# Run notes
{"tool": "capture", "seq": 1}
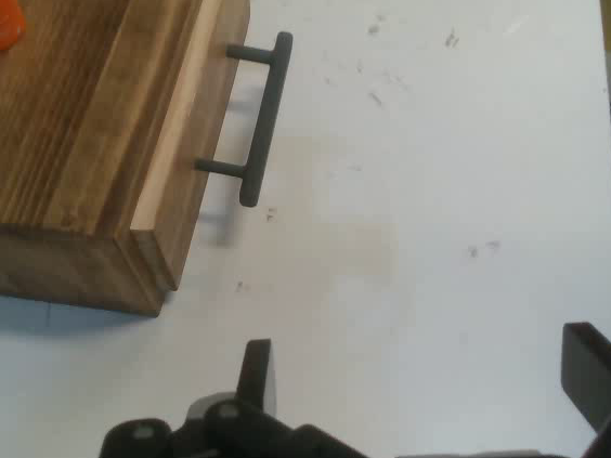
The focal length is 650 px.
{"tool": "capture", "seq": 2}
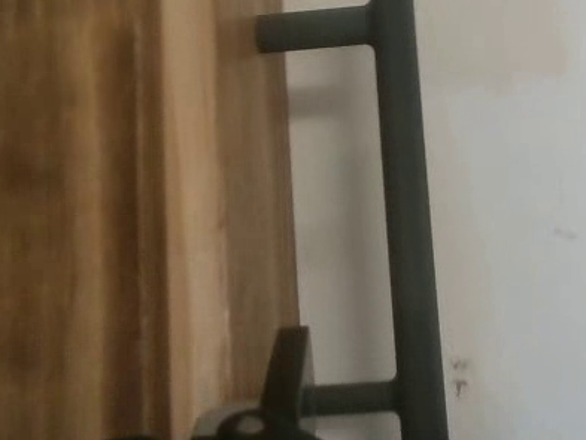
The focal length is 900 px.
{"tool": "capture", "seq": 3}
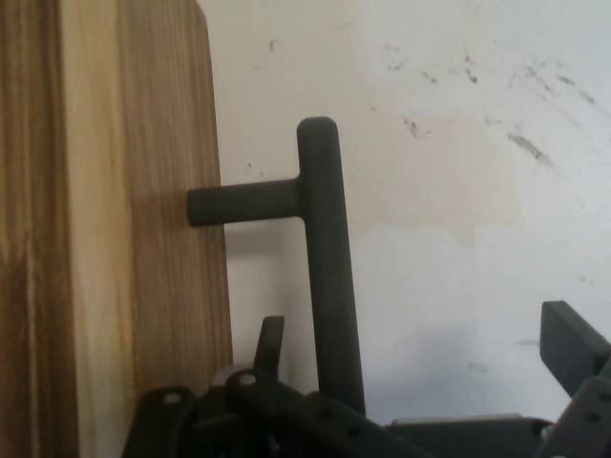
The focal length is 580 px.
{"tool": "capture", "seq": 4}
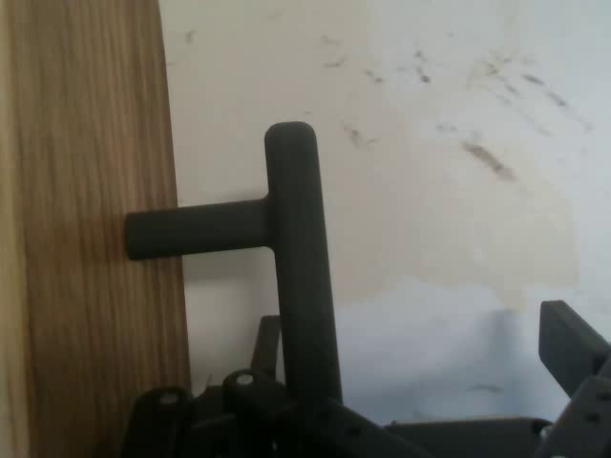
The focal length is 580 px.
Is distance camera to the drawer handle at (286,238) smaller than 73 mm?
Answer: Nope.
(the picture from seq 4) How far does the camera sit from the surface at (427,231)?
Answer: About 222 mm.
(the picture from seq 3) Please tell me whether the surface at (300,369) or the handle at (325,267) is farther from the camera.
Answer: The surface at (300,369).
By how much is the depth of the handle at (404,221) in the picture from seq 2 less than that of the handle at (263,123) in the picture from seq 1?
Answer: 254 mm.
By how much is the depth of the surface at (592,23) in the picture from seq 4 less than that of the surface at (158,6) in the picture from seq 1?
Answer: 293 mm.
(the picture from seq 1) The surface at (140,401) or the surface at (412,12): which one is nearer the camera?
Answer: The surface at (140,401).
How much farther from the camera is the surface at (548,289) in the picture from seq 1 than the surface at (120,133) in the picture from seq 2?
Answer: 310 mm.
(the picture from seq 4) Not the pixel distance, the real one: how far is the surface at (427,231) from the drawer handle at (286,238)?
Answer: About 86 mm.
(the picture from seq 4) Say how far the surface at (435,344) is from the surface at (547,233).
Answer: About 59 mm.
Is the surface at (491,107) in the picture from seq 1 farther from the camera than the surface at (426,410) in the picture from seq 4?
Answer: Yep.
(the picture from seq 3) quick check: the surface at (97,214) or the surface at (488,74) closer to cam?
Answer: The surface at (97,214).
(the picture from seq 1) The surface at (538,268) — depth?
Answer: About 564 mm.
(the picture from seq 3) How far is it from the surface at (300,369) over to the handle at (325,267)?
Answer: About 82 mm.
